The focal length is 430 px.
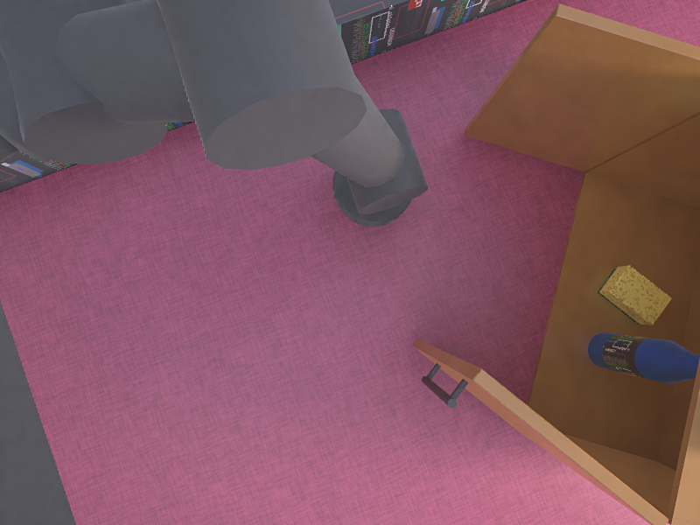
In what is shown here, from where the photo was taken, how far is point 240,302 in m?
0.730

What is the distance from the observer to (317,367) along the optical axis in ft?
2.379

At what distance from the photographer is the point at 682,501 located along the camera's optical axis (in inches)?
15.98

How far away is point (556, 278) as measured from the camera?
75.3cm

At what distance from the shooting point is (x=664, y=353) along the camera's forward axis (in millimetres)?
580

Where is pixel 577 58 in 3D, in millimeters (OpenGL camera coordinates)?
(262, 234, -497)

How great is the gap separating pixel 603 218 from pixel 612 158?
11.4 cm

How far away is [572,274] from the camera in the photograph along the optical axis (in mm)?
747

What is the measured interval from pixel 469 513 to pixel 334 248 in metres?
0.491

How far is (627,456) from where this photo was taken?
687 millimetres

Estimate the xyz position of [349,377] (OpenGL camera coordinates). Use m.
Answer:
(-0.001, -0.193, -0.725)

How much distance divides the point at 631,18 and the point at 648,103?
0.395 m

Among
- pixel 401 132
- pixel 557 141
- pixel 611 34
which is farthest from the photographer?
pixel 557 141

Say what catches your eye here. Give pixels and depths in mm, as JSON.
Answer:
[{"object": "sponge", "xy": [634, 295], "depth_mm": 710}]

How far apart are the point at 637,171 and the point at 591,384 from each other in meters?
0.360

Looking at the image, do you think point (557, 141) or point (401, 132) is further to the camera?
point (557, 141)

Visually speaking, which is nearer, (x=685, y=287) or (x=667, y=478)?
(x=667, y=478)

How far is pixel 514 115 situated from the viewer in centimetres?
65.7
